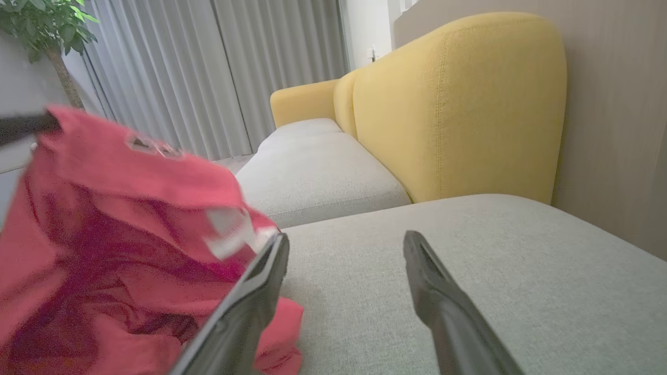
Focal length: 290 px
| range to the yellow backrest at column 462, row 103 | 22.6 in |
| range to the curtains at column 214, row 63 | 140.6 in |
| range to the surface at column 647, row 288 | 9.2 in |
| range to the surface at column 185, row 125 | 147.2 in |
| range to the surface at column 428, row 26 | 50.5 in |
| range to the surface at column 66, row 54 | 110.8 in |
